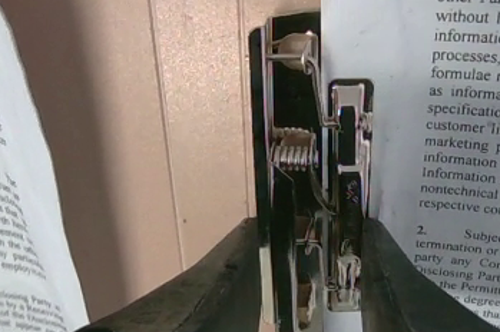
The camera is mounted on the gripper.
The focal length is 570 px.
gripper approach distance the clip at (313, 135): 0.8 centimeters
